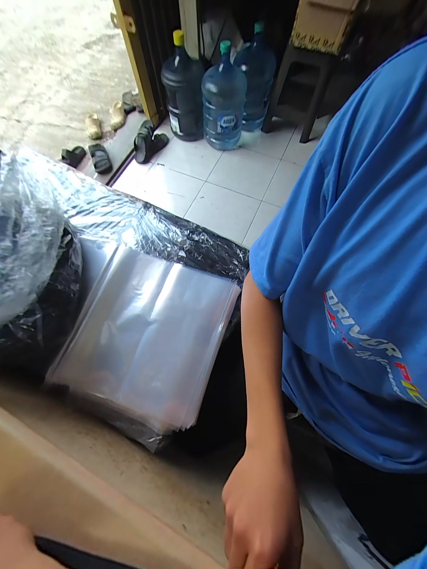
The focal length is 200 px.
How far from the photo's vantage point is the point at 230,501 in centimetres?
22.2

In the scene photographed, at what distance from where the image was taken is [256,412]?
0.264 meters

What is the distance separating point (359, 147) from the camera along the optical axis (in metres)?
0.157

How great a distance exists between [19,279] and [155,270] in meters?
0.234

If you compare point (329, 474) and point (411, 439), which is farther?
point (329, 474)

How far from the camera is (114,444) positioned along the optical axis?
1.221 feet

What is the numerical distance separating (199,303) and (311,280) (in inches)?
10.01

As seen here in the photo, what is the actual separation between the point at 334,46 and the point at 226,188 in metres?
0.815

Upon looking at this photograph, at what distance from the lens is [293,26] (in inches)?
39.21

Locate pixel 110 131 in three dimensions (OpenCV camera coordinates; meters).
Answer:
(-0.810, -1.202, 1.599)

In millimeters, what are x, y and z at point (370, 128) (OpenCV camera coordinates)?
(115, -115, 149)

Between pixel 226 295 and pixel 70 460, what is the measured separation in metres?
0.350

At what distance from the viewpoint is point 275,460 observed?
0.230 meters

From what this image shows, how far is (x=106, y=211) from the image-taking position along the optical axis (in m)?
0.570

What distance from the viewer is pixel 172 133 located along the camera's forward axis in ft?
4.965

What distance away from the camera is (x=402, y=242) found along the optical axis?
147mm

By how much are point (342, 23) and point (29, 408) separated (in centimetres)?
172.1

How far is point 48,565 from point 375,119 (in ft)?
1.404

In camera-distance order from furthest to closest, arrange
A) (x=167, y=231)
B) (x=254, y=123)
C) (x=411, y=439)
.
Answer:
(x=254, y=123)
(x=167, y=231)
(x=411, y=439)

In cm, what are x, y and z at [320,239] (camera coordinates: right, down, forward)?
(10.9, -4.6, 20.7)

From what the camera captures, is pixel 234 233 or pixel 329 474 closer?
pixel 329 474

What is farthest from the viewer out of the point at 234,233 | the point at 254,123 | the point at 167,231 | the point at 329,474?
the point at 254,123

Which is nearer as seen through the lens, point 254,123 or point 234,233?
point 234,233
